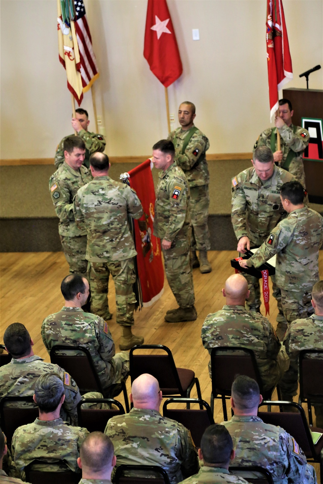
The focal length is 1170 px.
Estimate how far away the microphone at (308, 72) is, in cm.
1488.2
